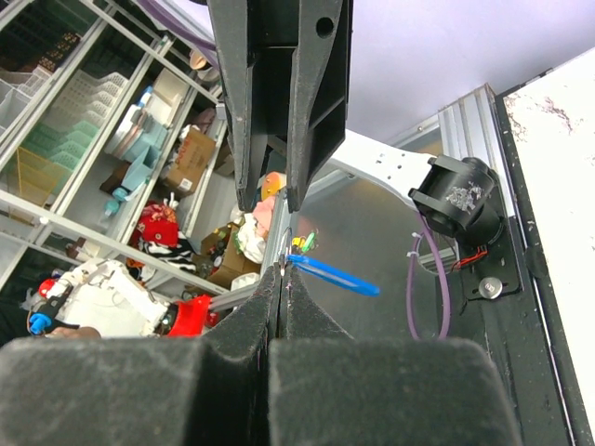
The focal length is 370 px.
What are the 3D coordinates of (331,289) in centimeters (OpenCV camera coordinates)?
(6.0, 12.3, 70.1)

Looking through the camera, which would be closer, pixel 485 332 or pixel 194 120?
pixel 485 332

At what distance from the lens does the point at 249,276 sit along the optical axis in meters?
2.07

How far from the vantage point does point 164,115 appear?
2.28 metres

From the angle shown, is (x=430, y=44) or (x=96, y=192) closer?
(x=430, y=44)

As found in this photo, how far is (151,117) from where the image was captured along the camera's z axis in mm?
2152

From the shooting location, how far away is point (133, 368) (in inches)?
1.26

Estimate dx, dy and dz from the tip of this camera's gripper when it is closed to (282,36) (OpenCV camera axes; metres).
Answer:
(-0.003, -0.115, 0.035)

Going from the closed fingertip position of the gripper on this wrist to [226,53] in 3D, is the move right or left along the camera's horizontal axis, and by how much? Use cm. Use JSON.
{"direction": "left", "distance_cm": 2.7}

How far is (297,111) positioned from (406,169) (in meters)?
0.33

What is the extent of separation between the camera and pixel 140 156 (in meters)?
2.07

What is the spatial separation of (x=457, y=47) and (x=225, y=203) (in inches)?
92.82

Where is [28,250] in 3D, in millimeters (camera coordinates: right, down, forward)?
(-1546, 144, 2051)

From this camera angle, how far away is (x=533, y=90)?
0.57 m

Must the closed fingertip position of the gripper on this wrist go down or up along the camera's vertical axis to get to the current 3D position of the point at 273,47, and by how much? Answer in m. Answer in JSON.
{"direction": "up", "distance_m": 0.111}

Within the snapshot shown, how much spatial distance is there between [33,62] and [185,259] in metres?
1.33

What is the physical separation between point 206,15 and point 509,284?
1.969 ft

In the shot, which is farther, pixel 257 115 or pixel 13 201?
pixel 13 201

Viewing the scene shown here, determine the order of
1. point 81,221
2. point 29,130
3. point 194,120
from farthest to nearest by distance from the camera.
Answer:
point 194,120, point 81,221, point 29,130

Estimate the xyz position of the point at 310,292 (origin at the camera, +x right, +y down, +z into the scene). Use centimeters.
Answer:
(2.2, 13.6, 74.3)

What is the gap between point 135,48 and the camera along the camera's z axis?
7.706 feet

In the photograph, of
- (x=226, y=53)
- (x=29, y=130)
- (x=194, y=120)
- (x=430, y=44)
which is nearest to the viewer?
(x=226, y=53)

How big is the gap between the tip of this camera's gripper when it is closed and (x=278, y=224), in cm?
80.7

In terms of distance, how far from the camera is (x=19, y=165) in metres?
1.66

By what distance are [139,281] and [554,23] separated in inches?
85.23

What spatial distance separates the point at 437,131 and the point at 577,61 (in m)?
0.23

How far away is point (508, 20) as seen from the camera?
0.55 metres
